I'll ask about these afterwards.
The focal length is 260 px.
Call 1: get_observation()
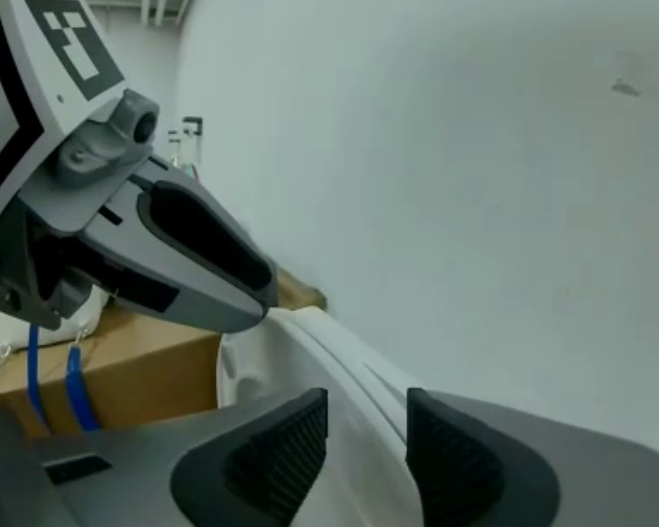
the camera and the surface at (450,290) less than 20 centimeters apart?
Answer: no
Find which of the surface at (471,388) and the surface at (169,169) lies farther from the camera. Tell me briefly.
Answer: Probably the surface at (471,388).
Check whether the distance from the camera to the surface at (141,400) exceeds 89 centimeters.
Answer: no
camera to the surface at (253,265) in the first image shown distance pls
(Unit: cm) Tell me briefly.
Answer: Around 18.2 centimeters.
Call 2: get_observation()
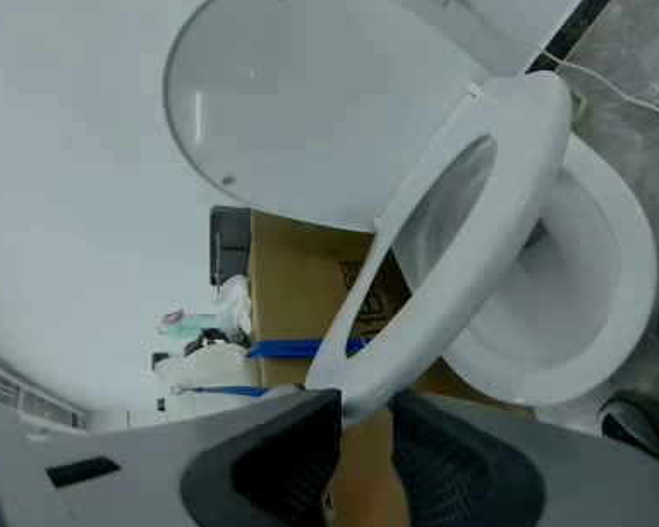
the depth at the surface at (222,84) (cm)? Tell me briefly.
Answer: Approximately 29.1 centimeters.
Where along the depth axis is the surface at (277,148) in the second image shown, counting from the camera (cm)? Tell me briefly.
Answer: I'd say 37.4 centimeters.
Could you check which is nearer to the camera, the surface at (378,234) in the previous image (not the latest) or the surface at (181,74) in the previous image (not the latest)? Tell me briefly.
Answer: The surface at (378,234) in the previous image (not the latest), I think.
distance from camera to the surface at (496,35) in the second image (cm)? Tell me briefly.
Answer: I'd estimate 41.6 centimeters.
